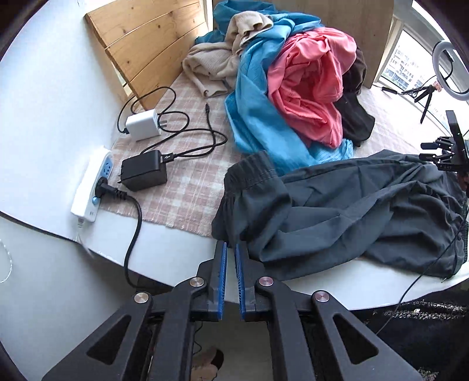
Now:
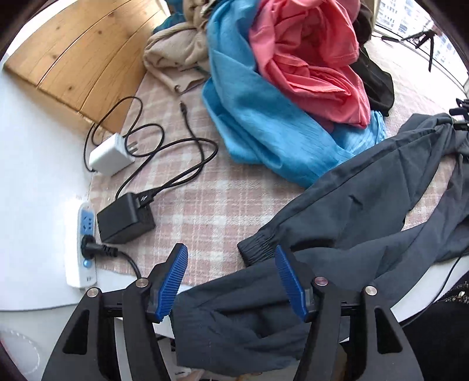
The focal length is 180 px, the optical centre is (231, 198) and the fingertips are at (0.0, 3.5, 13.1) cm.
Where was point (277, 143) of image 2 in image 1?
[267, 141]
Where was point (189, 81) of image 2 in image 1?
[215, 89]
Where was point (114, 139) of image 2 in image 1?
[152, 113]
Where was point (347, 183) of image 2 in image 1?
[311, 178]
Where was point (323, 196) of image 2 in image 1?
[290, 181]
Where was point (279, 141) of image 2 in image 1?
[269, 141]
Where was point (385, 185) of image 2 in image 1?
[342, 187]
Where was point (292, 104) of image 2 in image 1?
[283, 121]
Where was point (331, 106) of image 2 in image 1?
[310, 127]
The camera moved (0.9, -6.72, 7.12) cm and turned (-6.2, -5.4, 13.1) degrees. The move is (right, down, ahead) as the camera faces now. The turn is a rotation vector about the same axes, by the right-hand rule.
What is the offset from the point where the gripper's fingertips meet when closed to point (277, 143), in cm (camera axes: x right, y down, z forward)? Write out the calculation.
Same point in image 1: (267, 141)
Lens distortion: small
Corrected for the turn = (267, 141) rotated by (6.2, 5.4, -13.1) degrees = (270, 108)
Disparity in y = 108 − 143 = -35 px
Pixels from centre = 108 − 198 = -90 px
Depth = (focal length × move down − pixels from centre × move ahead) / disparity = (180 × (-6.72) − (-90) × 7.12) / (-35) = (-1209.6 − (-640.8)) / (-35) = -568.8 / (-35) = 16.3 cm
Right of the camera ≈ 4.4 cm
Down from the camera ≈ -5.3 cm
From the fingertips = (right, down, depth) − fingertips = (4.4, -5.3, 16.3) − (0.0, 3.5, 13.1) = (4.4, -8.8, 3.2) cm
Between the fingers? no
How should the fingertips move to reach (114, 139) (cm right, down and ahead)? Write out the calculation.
Same point in image 1: (152, 113)
Lens distortion: too large to triangulate
Estimated depth ≈ 19.0 cm
Right of the camera ≈ -15.3 cm
Down from the camera ≈ -7.7 cm
From the fingertips = (right, down, depth) − fingertips = (-15.3, -7.7, 19.0) − (0.0, 3.5, 13.1) = (-15.3, -11.2, 5.9) cm
Between the fingers? no
